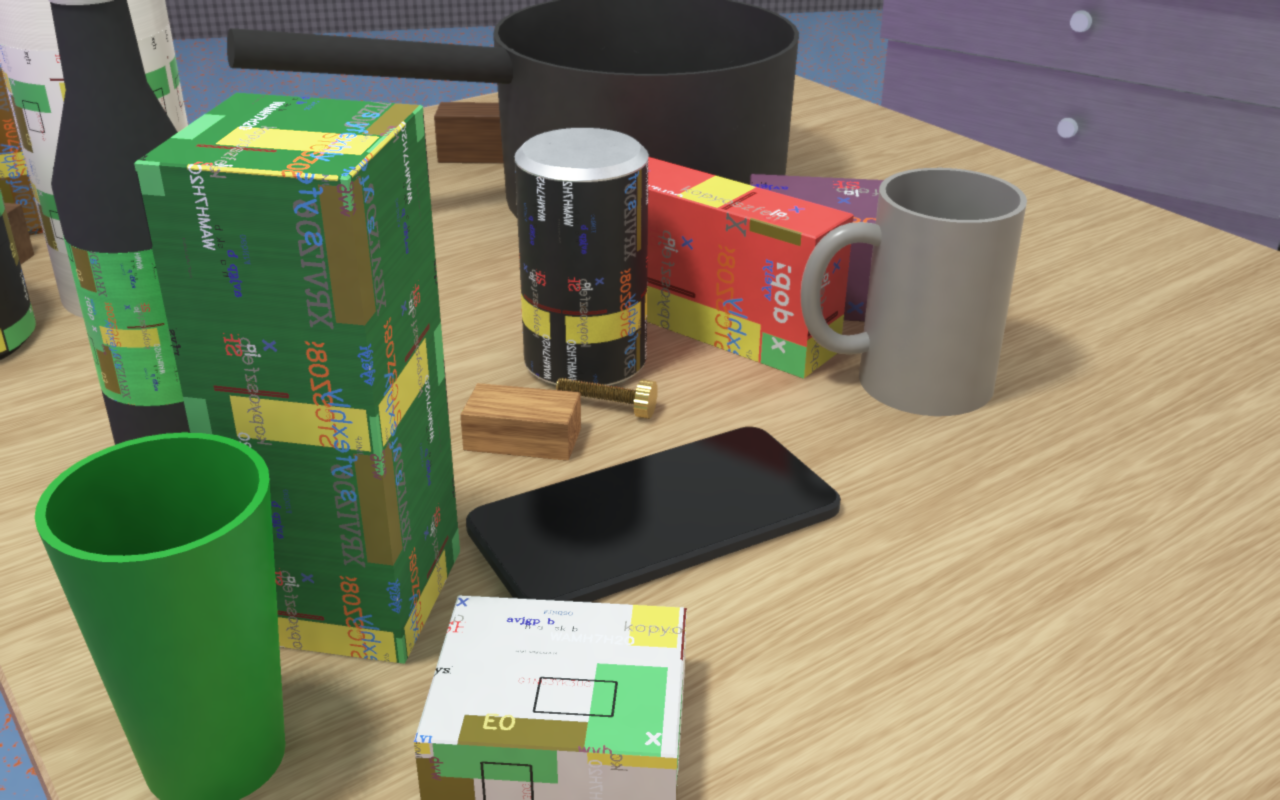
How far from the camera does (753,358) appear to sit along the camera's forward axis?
0.695 metres

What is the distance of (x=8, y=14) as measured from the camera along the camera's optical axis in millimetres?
645

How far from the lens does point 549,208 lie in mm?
615

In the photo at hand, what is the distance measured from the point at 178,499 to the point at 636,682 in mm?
167

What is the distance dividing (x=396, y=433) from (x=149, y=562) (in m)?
0.110

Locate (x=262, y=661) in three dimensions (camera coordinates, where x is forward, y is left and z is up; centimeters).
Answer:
(41.5, 12.2, -8.5)

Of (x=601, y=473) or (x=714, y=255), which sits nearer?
(x=601, y=473)

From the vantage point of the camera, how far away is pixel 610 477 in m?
0.586

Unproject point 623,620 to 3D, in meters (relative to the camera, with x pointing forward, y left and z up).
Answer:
(0.471, 0.006, -0.081)

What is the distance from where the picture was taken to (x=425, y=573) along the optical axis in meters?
0.505

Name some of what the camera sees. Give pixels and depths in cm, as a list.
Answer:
- bolt [621,395]: 64.3 cm

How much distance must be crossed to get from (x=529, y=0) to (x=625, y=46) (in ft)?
9.434

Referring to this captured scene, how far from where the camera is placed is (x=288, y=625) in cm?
49.2

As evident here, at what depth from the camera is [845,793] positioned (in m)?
0.439

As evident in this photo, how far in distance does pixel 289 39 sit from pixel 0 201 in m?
0.180

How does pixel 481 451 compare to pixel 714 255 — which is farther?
pixel 714 255

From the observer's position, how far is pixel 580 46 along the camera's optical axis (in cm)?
93.0

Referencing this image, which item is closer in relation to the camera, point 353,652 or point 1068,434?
point 353,652
